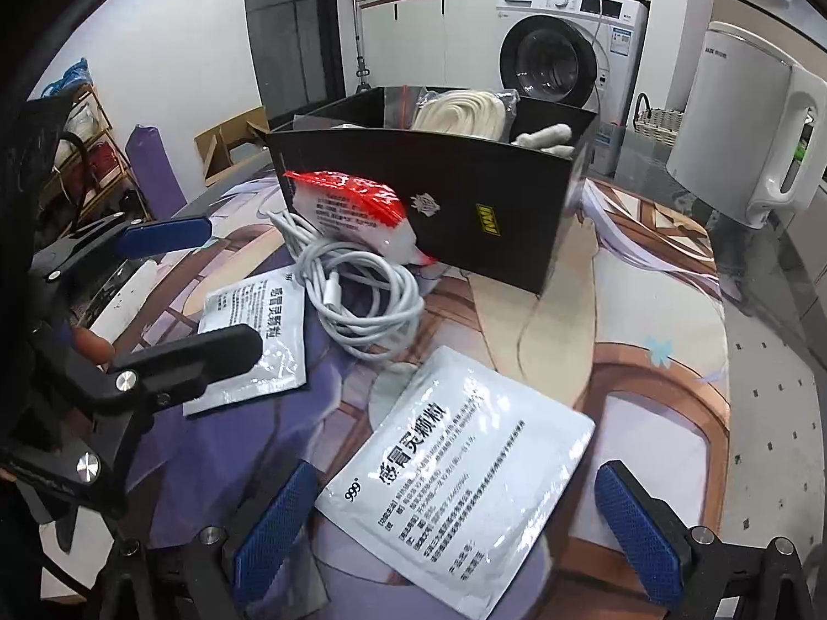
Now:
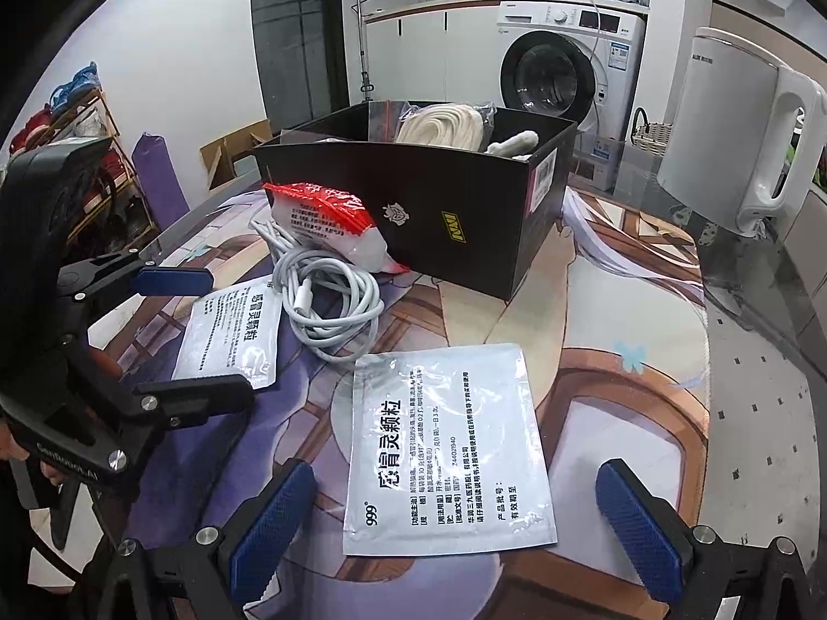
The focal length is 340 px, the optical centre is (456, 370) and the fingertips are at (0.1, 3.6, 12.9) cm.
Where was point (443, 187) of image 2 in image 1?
[476, 179]
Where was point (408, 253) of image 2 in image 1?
[436, 245]
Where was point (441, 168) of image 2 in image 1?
[474, 160]
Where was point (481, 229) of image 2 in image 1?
[516, 223]
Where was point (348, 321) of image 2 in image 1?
[389, 319]
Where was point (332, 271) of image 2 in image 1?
[361, 264]
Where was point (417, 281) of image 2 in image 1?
[445, 273]
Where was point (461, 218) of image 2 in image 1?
[496, 211]
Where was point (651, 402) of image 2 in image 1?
[679, 396]
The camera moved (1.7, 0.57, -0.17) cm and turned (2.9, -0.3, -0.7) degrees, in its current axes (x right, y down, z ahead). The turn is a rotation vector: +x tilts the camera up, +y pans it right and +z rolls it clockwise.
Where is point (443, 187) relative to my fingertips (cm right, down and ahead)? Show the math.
Match in image 1: (476, 179)
Lens distortion: too large to triangulate
Estimated depth ≈ 13.0 cm
Right of the camera ≈ -0.6 cm
Down from the camera ≈ -7.8 cm
Offset = (right, down, depth) − fingertips = (-0.6, -7.8, 13.0) − (0.1, 3.6, 12.9) = (-0.7, -11.4, 0.1) cm
Would the fingertips close on that exact spot? no
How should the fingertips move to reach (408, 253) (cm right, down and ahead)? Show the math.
Match in image 1: (436, 245)
Lens distortion: small
Without the rotation = (436, 245) rotated by (-2.9, 0.3, 0.7) degrees = (440, 264)
Shift in x = 440 − 408 = 32 px
Pixels from centre = 440 − 456 = -16 px
Depth = (focal length × move right − pixels from centre × move ahead) / shift = (340 × 1.7 − (-16) × (-0.17)) / 32 = (578 − 2.72) / 32 = 575.28 / 32 = 18.0 cm
Right of the camera ≈ -2.7 cm
Down from the camera ≈ -6.5 cm
Offset = (right, down, depth) − fingertips = (-2.7, -6.5, 18.0) − (0.1, 3.6, 12.9) = (-2.8, -10.1, 5.1) cm
Would the fingertips close on that exact spot? no
